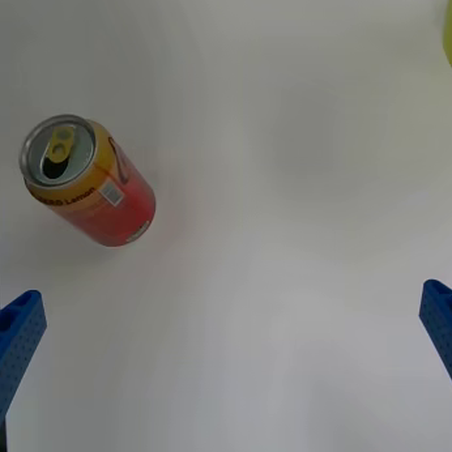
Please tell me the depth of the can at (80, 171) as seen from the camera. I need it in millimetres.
Roughly 337 mm
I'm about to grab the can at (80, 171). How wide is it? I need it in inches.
Roughly 2.5 in
